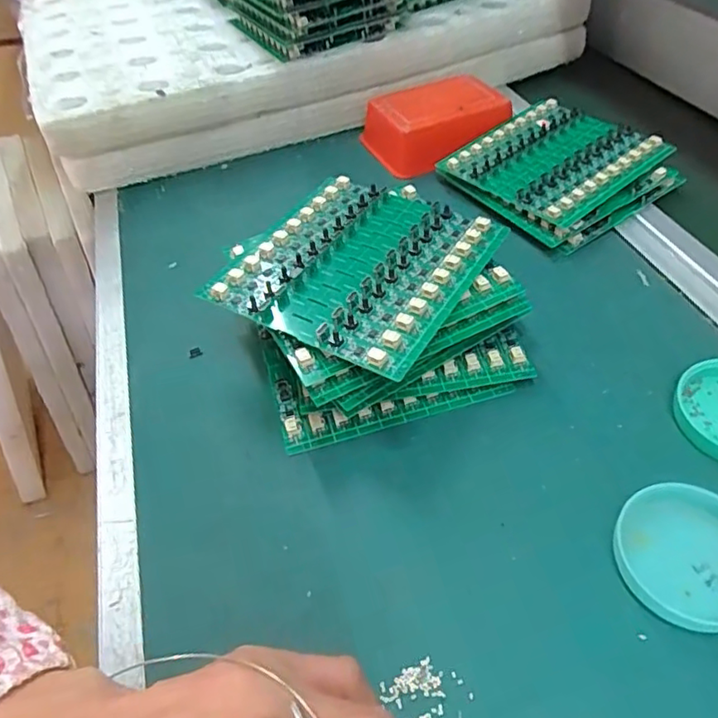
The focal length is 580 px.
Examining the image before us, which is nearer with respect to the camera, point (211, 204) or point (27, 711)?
point (27, 711)

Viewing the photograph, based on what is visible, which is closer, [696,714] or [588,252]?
[696,714]

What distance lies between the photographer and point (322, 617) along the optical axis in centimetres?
27.2

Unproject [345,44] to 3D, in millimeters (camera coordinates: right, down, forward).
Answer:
(-12, -303, 549)

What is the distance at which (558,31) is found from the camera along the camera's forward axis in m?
0.610

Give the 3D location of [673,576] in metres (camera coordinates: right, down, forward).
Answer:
(0.145, 0.100, 0.271)

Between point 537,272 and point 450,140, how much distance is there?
18.1 cm

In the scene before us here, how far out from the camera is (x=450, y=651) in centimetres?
25.9

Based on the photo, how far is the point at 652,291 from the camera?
39.9 cm

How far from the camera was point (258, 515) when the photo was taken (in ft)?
1.024

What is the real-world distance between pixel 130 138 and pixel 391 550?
16.52 inches

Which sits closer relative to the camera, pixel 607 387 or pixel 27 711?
pixel 27 711

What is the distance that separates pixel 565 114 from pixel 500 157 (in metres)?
0.089

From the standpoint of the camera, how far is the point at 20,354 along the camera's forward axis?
967 millimetres

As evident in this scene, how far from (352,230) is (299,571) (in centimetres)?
20.1

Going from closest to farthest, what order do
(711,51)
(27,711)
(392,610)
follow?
(27,711), (392,610), (711,51)

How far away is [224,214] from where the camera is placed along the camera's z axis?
0.489 m

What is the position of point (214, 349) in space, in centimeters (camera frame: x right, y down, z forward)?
(-9.7, -0.7, 39.5)

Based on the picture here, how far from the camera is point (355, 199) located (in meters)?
0.384

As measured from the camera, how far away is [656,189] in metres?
0.454

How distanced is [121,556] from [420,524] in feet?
0.492

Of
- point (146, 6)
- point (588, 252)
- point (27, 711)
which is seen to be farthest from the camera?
point (146, 6)

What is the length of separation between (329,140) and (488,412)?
0.366m
